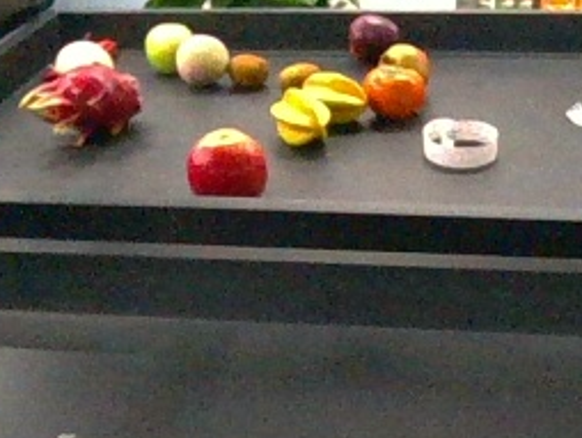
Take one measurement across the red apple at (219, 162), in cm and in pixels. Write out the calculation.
Physical size ≈ 8.8 cm
Edge pixels: (189, 162), (264, 162)
Size in pixels = 264 − 189 = 75 px
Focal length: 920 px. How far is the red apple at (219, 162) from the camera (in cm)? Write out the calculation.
Distance = focal length × physical size ÷ size in pixels = 920 × 8.8 ÷ 75 = 107.9 cm
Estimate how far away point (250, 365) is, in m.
0.819
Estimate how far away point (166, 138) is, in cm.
126.0
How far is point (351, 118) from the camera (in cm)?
128.5
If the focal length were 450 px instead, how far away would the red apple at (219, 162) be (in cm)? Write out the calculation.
Distance = focal length × physical size ÷ size in pixels = 450 × 8.8 ÷ 75 = 52.8 cm
